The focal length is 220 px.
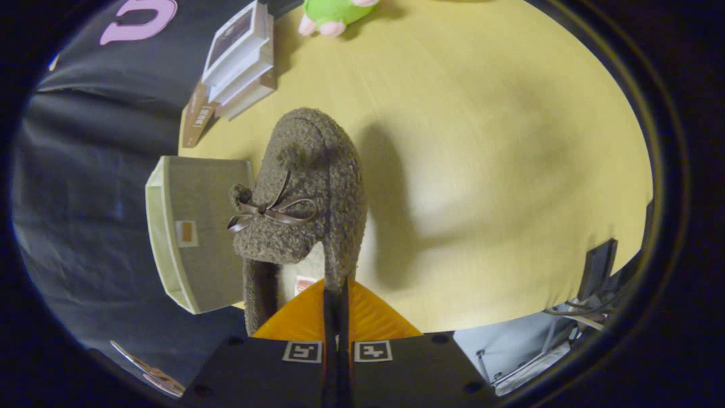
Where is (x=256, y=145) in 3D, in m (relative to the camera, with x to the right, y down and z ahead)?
(-0.198, -0.128, 0.372)

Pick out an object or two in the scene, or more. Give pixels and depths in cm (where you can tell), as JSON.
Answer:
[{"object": "brown box", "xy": [198, 114], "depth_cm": 37.9}, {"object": "fuzzy grey-brown slipper", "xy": [305, 195]}, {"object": "stand", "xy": [597, 268]}, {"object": "green plush toy", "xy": [338, 3]}, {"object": "grey fabric storage box", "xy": [193, 229], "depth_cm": 24.8}, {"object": "yellow table", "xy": [497, 148], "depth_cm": 21.1}]

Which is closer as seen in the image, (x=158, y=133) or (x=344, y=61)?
(x=344, y=61)

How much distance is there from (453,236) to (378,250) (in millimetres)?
94

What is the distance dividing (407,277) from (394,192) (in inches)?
4.71

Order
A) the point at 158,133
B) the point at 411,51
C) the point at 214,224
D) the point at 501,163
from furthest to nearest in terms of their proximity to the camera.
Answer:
the point at 158,133 > the point at 214,224 > the point at 411,51 > the point at 501,163

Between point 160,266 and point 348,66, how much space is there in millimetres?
561

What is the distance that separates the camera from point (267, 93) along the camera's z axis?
35.5cm

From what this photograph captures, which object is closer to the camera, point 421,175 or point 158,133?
point 421,175

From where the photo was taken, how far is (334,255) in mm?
122

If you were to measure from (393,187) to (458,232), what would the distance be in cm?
9.7

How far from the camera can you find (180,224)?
0.230m

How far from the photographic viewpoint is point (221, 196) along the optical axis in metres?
0.310

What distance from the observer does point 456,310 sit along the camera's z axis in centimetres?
22.6

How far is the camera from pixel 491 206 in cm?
21.6

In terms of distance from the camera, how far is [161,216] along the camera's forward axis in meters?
0.324

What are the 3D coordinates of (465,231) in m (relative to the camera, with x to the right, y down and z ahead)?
(0.115, 0.036, 0.228)

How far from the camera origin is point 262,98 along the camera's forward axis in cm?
36.9
